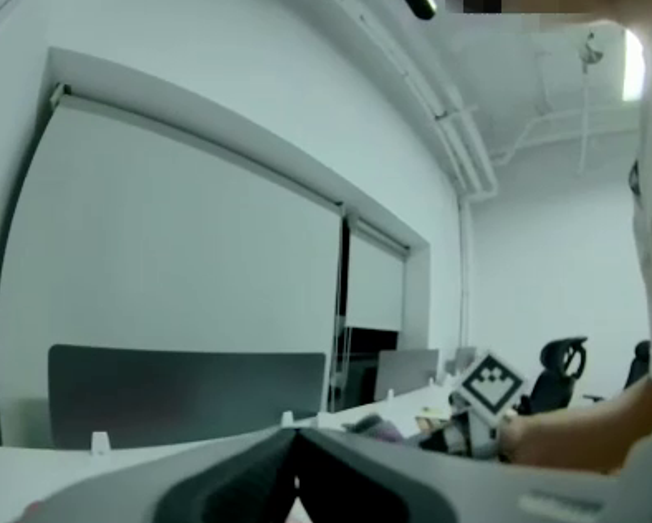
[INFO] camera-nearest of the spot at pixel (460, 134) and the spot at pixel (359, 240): the spot at pixel (359, 240)
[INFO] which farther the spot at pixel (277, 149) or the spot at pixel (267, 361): the spot at pixel (277, 149)
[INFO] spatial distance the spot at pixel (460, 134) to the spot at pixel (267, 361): 2.68 meters
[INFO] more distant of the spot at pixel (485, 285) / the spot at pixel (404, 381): the spot at pixel (485, 285)
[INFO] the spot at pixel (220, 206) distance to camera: 0.89 meters
